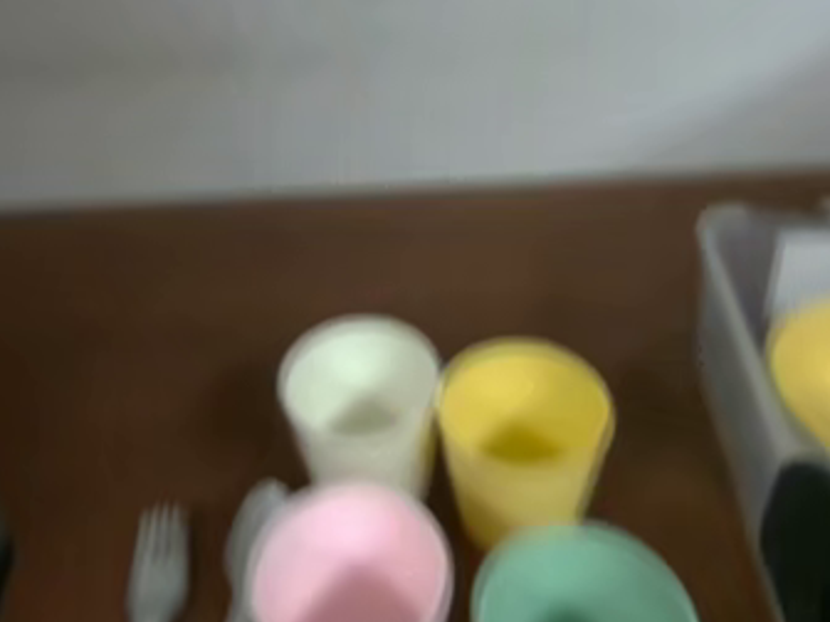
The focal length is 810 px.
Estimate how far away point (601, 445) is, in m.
0.349
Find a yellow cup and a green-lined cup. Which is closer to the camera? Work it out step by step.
Yellow cup: at (524, 396), depth: about 40.1 cm
Green-lined cup: at (579, 593), depth: about 32.4 cm
Compare the depths: 32.4 < 40.1
Closer to the camera: green-lined cup
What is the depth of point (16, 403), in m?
0.503
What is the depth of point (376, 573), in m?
0.354
